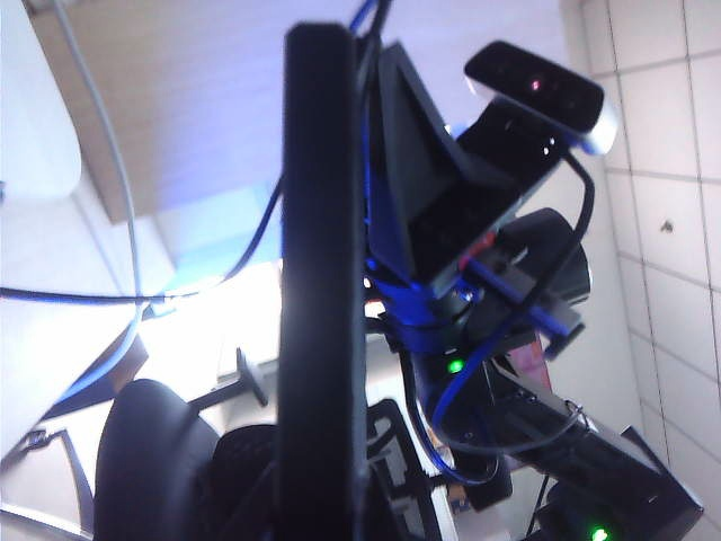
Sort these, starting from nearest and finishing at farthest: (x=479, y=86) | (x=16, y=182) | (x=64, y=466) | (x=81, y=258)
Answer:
(x=479, y=86), (x=16, y=182), (x=81, y=258), (x=64, y=466)

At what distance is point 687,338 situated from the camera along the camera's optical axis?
3.272m

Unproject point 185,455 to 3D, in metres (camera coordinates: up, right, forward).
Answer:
(-0.367, -0.368, 1.024)

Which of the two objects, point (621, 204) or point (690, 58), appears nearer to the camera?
point (690, 58)

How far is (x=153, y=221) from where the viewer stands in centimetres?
62.7

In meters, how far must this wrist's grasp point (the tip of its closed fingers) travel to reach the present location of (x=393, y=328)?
0.211

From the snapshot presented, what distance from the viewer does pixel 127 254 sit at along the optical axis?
54.0 cm

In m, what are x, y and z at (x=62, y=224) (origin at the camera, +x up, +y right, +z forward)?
(0.040, -0.262, 0.438)

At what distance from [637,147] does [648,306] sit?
3.569 ft

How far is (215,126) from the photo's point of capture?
50.4cm

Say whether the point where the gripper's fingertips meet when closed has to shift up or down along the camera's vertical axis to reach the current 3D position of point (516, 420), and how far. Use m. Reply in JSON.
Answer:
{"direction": "down", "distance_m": 0.065}

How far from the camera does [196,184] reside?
517 mm

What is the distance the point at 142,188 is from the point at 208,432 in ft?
2.695

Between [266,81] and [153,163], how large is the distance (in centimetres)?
13.8

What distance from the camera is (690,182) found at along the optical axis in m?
2.862

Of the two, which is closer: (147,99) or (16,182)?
(16,182)

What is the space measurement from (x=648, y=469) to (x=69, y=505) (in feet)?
3.622

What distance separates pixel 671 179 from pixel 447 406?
317.5cm

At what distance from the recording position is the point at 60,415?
4.008 feet

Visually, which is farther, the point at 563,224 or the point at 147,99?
the point at 147,99

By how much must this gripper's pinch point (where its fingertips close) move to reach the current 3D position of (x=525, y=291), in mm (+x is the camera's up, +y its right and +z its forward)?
(30, 74, 120)

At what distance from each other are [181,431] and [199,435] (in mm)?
89

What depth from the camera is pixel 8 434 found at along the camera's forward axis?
0.303 metres

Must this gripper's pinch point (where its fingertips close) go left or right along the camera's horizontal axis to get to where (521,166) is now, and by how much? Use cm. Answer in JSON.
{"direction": "right", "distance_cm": 7.9}

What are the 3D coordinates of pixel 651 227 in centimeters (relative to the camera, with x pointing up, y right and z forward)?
(28.0, 175.6, 320.6)

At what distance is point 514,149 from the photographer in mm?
242

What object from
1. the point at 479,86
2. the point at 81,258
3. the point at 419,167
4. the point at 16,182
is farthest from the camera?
the point at 81,258
